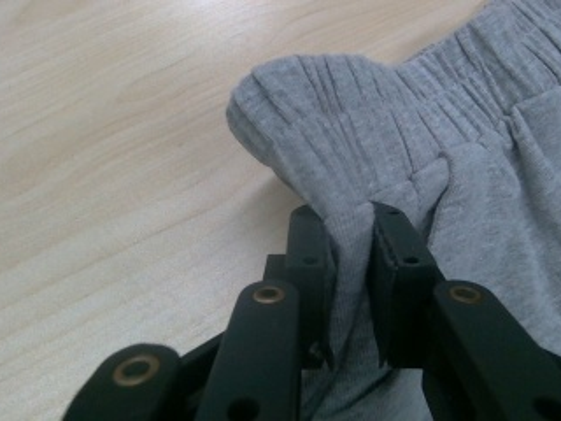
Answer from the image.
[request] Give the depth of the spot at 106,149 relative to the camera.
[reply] Somewhere near 16.0 centimetres.
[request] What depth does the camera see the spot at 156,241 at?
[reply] About 14.8 centimetres.
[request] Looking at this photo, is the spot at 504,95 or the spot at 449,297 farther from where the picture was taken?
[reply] The spot at 504,95 is deeper.
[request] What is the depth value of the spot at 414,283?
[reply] 7.5 centimetres or so.
